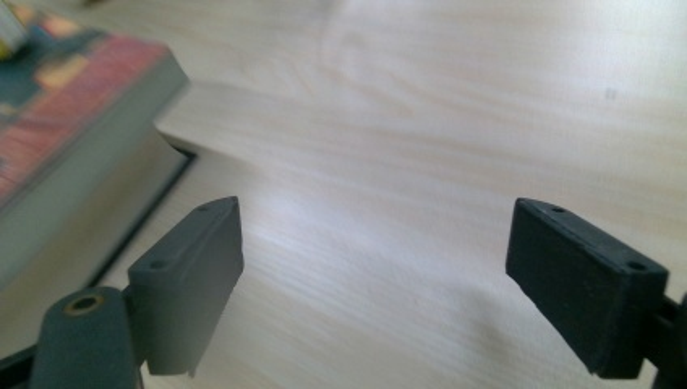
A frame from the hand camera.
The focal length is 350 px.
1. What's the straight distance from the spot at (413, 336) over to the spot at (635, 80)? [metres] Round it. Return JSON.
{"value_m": 0.16}
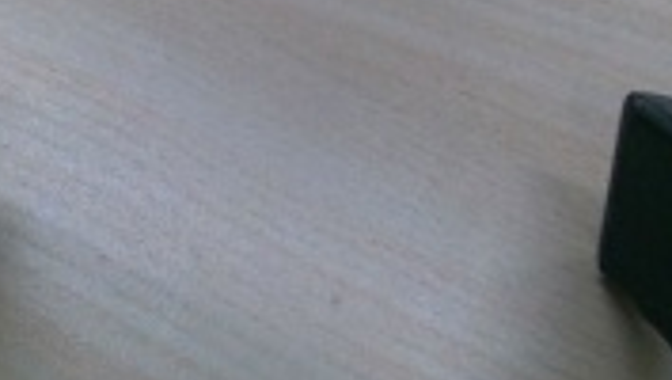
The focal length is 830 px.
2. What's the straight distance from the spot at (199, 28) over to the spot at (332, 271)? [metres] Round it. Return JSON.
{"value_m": 0.04}
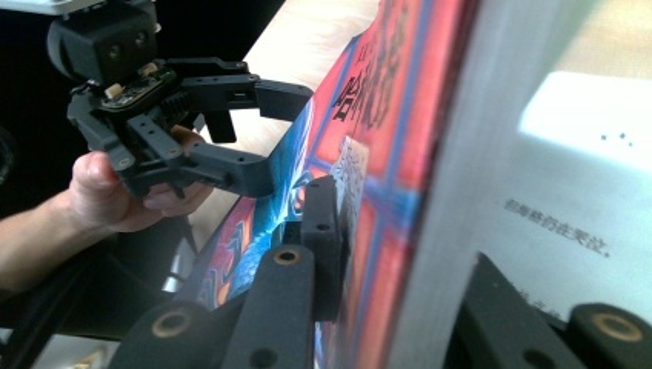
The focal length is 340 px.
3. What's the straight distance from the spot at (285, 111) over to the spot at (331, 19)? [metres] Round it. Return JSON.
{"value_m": 0.19}
